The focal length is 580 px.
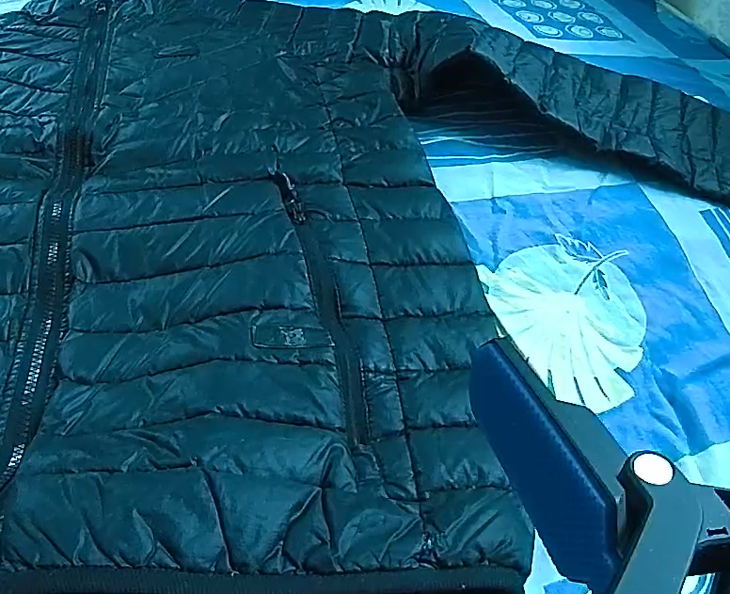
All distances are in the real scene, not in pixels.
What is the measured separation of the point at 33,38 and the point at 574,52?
0.61 metres

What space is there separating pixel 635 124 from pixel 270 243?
35.2 centimetres

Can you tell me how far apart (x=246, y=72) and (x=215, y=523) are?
39.8 centimetres

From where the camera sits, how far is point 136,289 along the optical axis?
0.30 meters

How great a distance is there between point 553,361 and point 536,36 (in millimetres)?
450

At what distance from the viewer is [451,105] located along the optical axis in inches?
18.85

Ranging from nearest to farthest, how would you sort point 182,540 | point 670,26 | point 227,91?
1. point 182,540
2. point 227,91
3. point 670,26

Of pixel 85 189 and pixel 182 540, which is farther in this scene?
pixel 85 189

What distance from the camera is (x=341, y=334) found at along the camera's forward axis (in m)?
0.31

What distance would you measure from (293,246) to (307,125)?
0.468 feet

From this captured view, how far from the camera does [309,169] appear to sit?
0.39 meters

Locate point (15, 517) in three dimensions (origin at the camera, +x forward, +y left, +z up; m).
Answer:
(0.184, 0.127, -0.093)

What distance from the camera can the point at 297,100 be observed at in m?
0.46

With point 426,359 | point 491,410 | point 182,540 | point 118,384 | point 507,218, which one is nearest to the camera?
point 491,410

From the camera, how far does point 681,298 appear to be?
362 millimetres

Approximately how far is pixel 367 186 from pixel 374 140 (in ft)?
0.17

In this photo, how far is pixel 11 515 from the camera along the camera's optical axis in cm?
18.4

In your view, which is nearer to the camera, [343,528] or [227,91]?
[343,528]

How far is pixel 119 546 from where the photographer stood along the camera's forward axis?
18.6cm

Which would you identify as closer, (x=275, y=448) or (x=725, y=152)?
(x=275, y=448)

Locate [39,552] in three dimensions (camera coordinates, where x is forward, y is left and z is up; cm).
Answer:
(17.8, 11.3, -10.3)

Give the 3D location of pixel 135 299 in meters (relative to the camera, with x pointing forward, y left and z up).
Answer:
(0.299, 0.124, -0.004)

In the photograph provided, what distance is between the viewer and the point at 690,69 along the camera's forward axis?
1.960 ft
